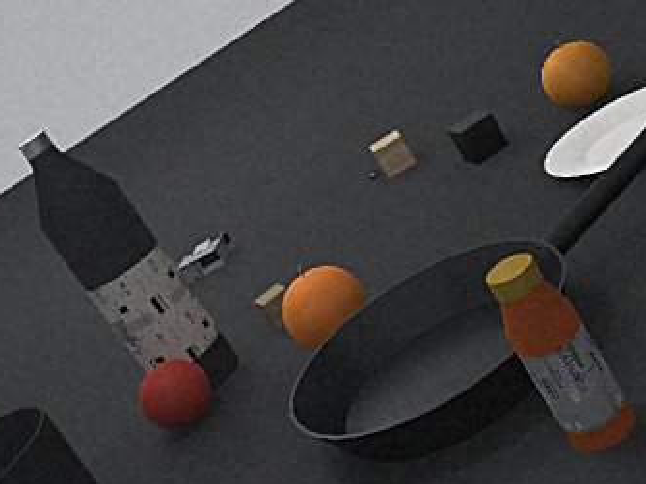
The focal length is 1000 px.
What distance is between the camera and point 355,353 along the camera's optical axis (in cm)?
85.3

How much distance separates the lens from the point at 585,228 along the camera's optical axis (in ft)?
2.559

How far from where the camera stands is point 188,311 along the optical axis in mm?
1023

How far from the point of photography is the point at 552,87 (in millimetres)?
1137

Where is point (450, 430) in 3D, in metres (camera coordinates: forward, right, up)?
(0.673, 0.086, -0.127)

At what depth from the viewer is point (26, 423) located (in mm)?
937

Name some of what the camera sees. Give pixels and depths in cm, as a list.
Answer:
- pan [448,336]: 82.7 cm
- block [477,137]: 118.0 cm
- bottle [560,355]: 57.0 cm

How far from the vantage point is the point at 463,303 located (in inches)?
33.59

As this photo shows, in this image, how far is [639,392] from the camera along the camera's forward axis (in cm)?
61.9

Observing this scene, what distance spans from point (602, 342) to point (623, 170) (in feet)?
0.529

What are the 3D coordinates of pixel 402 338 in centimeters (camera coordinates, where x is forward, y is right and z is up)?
(86.3, 6.9, -8.3)

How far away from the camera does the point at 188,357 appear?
1.019 meters

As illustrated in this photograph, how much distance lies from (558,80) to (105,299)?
55.8 centimetres
